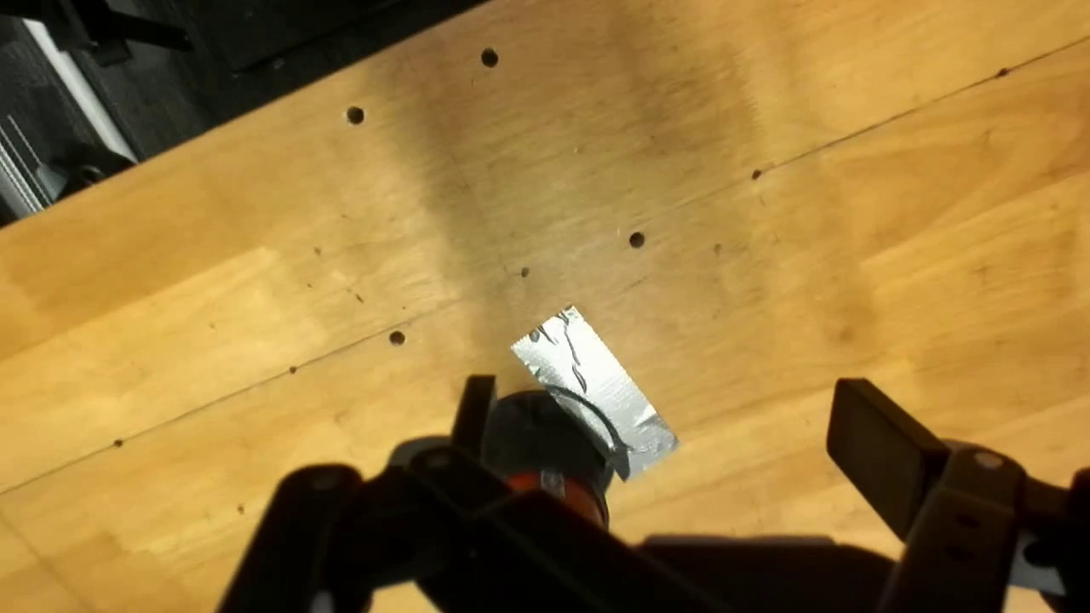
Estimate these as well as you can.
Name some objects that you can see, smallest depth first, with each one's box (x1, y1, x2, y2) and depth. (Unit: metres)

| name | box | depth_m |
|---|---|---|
| black and orange cylinder | [480, 391, 613, 528] | 0.367 |
| silver duct tape piece | [511, 306, 679, 480] | 0.395 |

